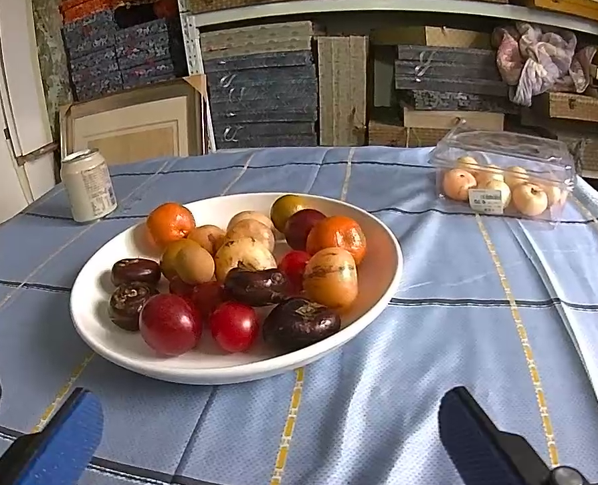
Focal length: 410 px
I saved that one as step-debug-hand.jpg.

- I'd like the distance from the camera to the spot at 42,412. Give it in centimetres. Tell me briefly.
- The spot at 42,412 sits 21.7 cm from the camera.
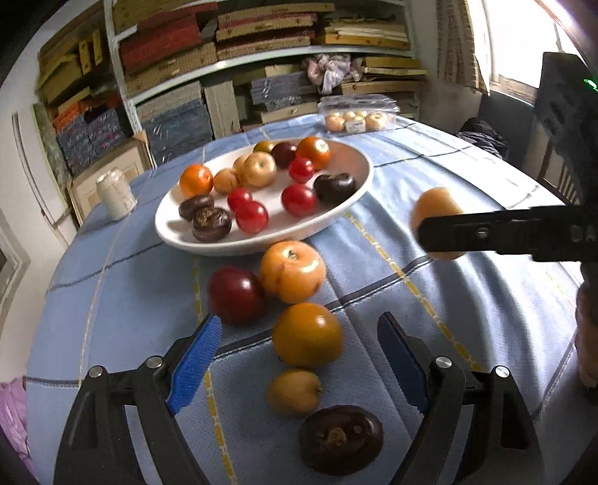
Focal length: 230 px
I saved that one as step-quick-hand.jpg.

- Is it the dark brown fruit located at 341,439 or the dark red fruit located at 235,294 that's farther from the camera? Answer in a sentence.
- Comparing how far the dark brown fruit located at 341,439 and the dark red fruit located at 235,294 are from the camera, the farther is the dark red fruit.
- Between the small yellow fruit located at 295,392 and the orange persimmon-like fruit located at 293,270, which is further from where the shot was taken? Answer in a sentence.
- Of the pair the orange persimmon-like fruit located at 293,270 and the small yellow fruit located at 295,392, the one farther out is the orange persimmon-like fruit.
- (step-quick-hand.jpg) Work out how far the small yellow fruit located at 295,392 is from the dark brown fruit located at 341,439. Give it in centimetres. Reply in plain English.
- Straight-line distance, the small yellow fruit located at 295,392 to the dark brown fruit located at 341,439: 3.4 cm.
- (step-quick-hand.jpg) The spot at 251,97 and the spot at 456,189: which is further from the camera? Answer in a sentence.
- When the spot at 251,97 and the spot at 456,189 are compared by camera distance, the farther is the spot at 251,97.
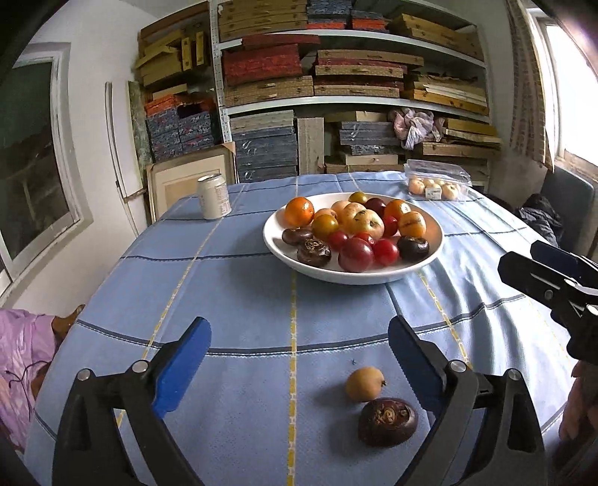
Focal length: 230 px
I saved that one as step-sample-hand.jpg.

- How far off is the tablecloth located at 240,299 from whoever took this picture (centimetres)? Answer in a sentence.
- The tablecloth located at 240,299 is at a depth of 25.3 cm.
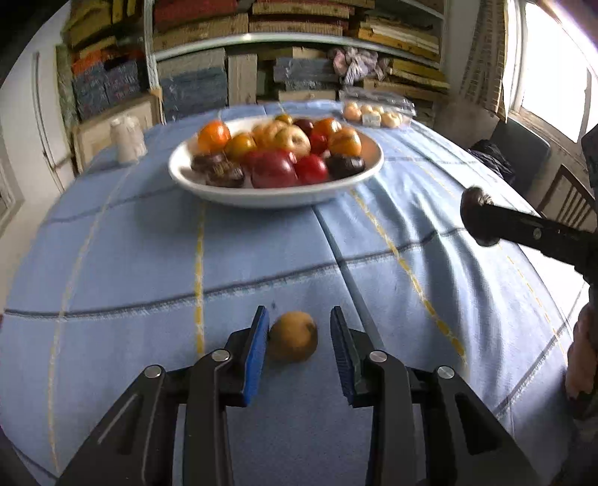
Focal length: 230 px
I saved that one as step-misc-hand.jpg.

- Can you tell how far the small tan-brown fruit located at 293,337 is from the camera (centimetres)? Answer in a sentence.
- Along the camera's viewing axis, the small tan-brown fruit located at 293,337 is 10.9 cm out.
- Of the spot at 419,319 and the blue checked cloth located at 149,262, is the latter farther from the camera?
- yes
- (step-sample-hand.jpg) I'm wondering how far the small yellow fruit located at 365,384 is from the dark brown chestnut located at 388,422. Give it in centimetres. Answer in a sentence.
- The 3D distance between the dark brown chestnut located at 388,422 and the small yellow fruit located at 365,384 comes to 3.4 cm.
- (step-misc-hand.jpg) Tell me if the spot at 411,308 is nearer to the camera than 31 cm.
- yes
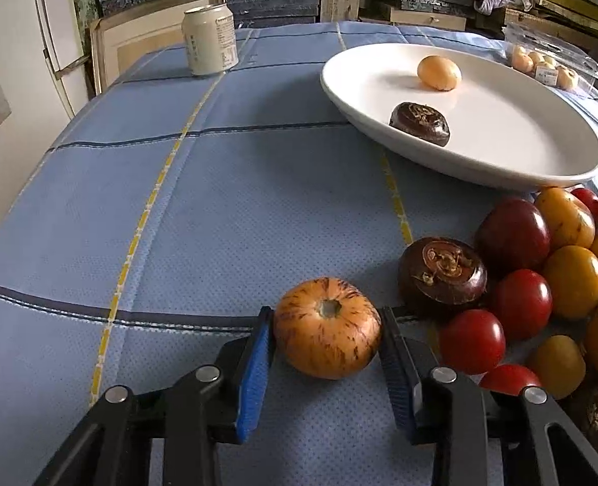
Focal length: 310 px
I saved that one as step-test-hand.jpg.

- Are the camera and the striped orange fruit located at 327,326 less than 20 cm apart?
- yes
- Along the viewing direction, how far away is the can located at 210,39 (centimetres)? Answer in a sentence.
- The can located at 210,39 has a depth from the camera of 29.8 cm.
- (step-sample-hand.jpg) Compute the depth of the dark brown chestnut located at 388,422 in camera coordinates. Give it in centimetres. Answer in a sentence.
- Seen from the camera, the dark brown chestnut located at 388,422 lies at a depth of 11.0 cm.
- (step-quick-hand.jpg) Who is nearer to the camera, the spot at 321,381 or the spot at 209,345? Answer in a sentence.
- Checking the spot at 321,381 against the spot at 209,345, the one with less depth is the spot at 209,345.
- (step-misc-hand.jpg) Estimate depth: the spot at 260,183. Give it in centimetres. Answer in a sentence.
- The camera sees the spot at 260,183 at a depth of 19.1 cm.
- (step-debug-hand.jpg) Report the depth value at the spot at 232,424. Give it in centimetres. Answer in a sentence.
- The camera is separated from the spot at 232,424 by 21.3 cm.
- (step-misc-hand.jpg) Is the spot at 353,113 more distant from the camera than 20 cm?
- yes
